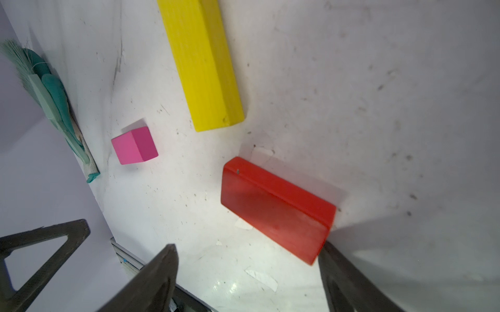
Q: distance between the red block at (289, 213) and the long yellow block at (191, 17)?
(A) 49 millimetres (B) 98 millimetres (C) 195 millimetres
B
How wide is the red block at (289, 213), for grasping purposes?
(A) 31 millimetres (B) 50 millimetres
A
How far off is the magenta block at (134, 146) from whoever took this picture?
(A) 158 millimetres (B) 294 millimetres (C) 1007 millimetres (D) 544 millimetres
A
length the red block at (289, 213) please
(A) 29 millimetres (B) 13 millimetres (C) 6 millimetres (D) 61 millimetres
D
